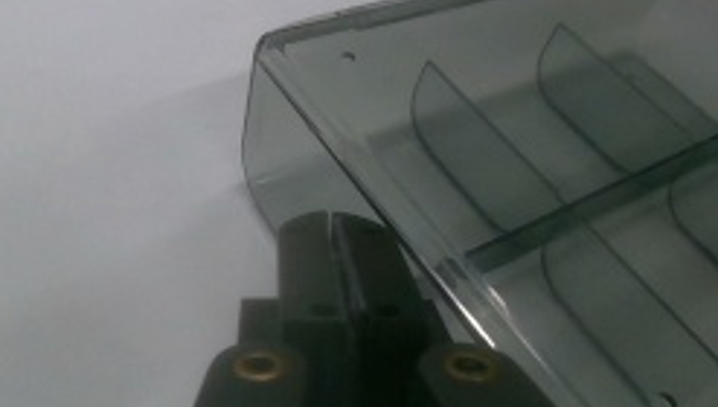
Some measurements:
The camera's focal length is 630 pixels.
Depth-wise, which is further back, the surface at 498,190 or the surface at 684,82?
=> surface at 684,82
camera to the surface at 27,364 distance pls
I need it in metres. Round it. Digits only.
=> 0.13
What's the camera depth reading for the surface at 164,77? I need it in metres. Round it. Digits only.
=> 0.20
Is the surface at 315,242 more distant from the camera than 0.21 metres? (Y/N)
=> N
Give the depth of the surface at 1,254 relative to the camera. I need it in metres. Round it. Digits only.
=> 0.15
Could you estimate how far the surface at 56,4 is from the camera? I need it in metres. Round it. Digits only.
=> 0.21
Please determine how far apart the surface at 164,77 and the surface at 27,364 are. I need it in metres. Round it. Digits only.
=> 0.10
